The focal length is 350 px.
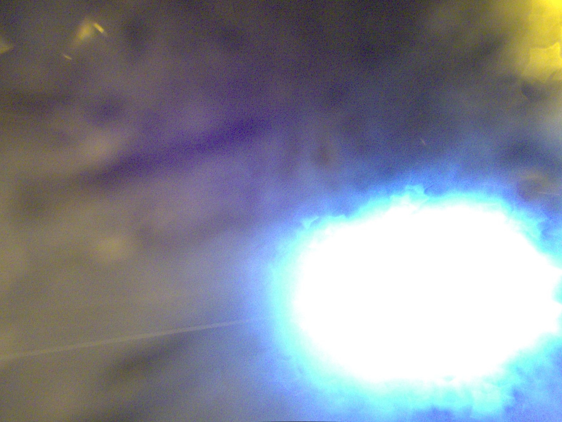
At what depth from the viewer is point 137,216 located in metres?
5.85

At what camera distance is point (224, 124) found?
6452 mm

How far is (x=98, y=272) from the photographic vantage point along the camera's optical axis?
18.1 feet

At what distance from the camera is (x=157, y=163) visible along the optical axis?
6022mm

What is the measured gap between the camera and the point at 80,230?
18.0 ft

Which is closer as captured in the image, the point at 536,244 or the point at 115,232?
the point at 536,244

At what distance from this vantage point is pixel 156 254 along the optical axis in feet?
19.4

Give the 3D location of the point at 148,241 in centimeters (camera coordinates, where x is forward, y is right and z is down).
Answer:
(592, -220, 49)

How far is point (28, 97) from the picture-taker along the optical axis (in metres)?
5.15

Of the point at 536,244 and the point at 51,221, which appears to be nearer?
the point at 536,244

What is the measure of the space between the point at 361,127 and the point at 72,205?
19.1 feet

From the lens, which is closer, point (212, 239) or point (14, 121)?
point (14, 121)

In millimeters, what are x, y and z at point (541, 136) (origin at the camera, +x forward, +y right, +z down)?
(11341, 8907, -2457)

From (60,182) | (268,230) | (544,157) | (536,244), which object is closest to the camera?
(536,244)

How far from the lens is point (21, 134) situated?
517 centimetres

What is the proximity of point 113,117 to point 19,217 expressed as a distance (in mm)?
1917

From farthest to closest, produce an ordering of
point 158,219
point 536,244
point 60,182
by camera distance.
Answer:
point 158,219 → point 60,182 → point 536,244

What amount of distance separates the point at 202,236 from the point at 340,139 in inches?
145

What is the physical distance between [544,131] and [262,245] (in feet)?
35.3

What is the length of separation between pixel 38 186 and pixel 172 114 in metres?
2.24

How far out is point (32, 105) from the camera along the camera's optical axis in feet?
17.1

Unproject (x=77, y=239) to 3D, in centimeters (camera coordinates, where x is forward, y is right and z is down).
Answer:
(547, -309, 41)

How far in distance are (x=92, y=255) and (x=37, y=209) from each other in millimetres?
961
